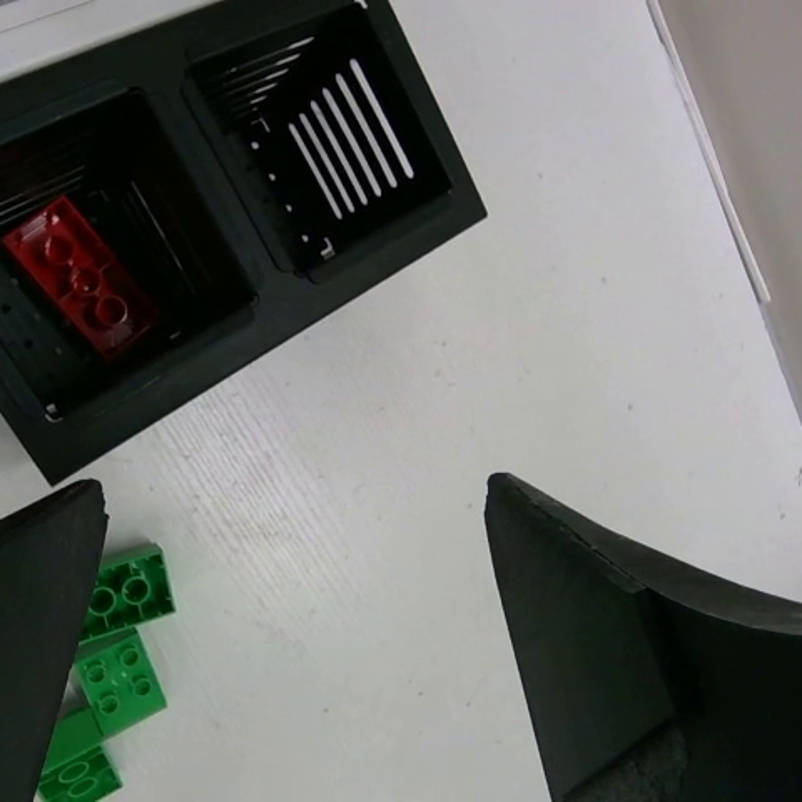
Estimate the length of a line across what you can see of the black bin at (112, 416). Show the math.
Actual size ≈ 10.6 cm
Edges: (89, 50), (273, 347)
Apparent size = √((273 − 89)² + (347 − 50)²) = 349 px
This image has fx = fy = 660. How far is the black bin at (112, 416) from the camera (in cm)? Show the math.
Distance = focal length × actual size / apparent size = 660 × 10.6 / 349 = 20.0 cm
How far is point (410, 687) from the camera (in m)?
0.394
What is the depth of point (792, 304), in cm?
55.1
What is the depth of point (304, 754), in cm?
36.6
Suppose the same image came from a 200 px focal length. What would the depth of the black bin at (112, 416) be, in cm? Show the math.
Distance = focal length × actual size / apparent size = 200 × 10.6 / 349 = 6.1 cm
